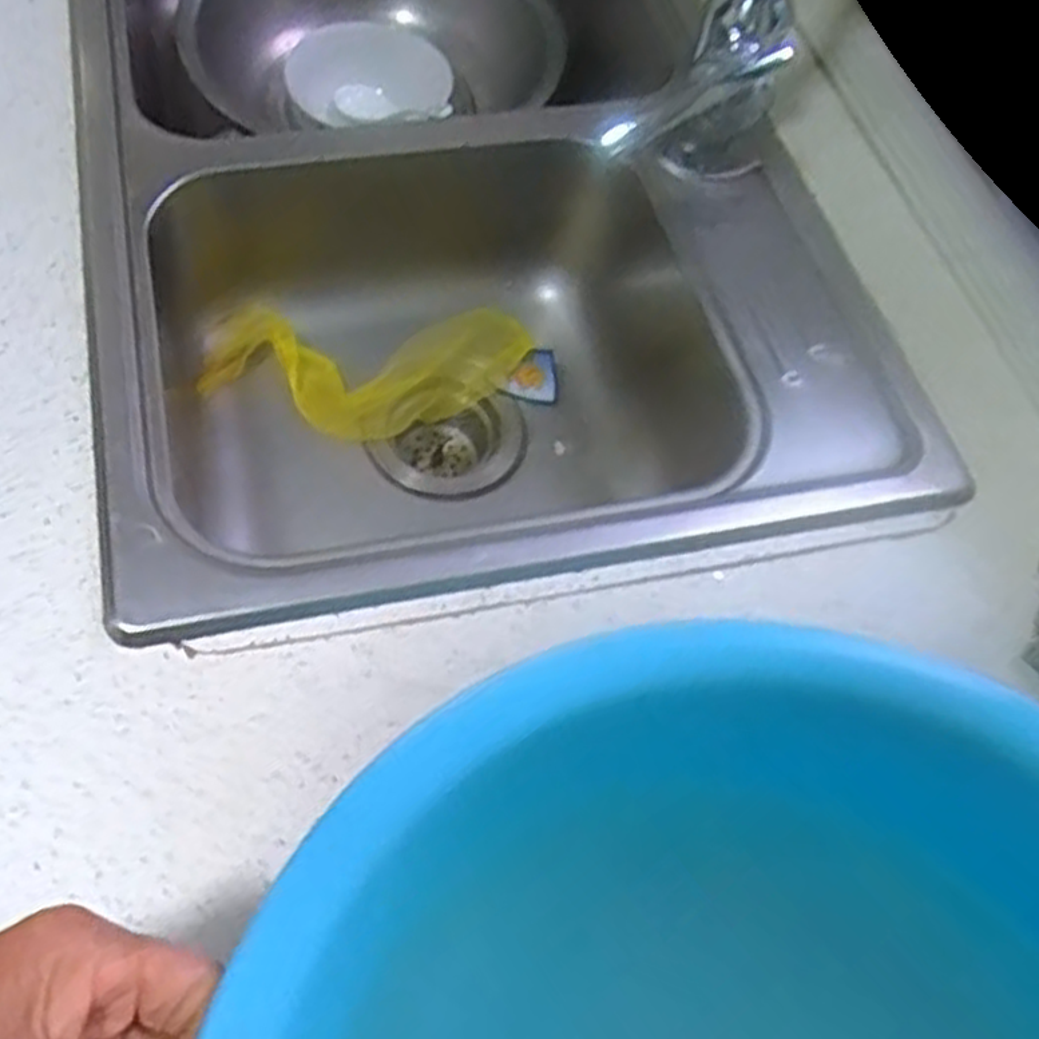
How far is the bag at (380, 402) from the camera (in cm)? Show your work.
Opposite edges: (199, 372), (516, 374)
Real size ≈ 21.7 cm
Size in the image = sqrt((516 - 199)^2 + (374 - 372)^2) = 317 px
Focal length ≈ 1010 px
Depth = focal length * real size / size in the image = 1010 * 21.7 / 317 = 69.1 cm
